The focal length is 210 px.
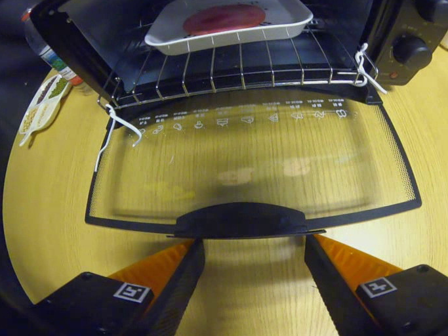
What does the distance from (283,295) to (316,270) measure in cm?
5.8

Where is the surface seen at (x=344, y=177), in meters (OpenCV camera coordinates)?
(0.098, 0.011, 0.154)

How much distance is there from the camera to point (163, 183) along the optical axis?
18.6cm

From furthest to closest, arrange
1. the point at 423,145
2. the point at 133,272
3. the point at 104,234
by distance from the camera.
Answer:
the point at 104,234 > the point at 423,145 > the point at 133,272

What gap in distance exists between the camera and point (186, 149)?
19.0cm

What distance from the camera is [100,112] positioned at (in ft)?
0.768

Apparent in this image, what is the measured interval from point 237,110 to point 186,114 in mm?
50

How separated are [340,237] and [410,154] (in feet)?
0.372

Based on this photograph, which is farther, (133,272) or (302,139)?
(302,139)

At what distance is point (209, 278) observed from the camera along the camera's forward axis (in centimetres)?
15.7

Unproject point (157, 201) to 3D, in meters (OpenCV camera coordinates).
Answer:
(-0.060, 0.035, 0.183)

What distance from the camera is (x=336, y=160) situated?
0.159 m

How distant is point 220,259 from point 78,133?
0.816 ft

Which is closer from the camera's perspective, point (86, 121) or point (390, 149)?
point (390, 149)

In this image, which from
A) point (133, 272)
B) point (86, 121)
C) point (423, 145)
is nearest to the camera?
point (133, 272)

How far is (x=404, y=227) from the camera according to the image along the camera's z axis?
0.421 feet

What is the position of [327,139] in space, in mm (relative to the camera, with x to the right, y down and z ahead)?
(89, -27, 165)

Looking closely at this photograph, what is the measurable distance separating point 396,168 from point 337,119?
78 millimetres

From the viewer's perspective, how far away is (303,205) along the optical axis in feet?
0.513

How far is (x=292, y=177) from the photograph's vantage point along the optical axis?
0.537 ft

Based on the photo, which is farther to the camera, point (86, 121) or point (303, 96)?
point (86, 121)

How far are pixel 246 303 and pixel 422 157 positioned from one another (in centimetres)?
22.8

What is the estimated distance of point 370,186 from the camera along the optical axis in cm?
14.6
